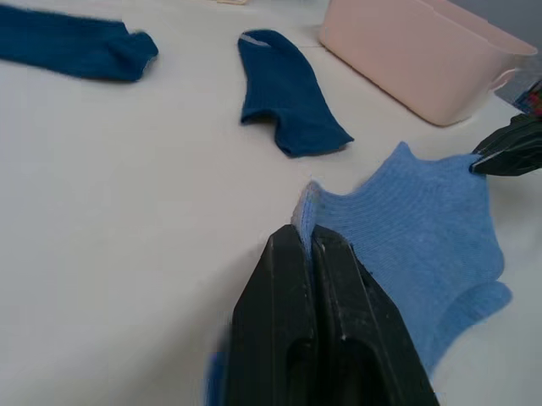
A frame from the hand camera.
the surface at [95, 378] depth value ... 11.2 cm
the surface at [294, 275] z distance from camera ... 6.7 cm
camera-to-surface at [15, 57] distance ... 21.6 cm
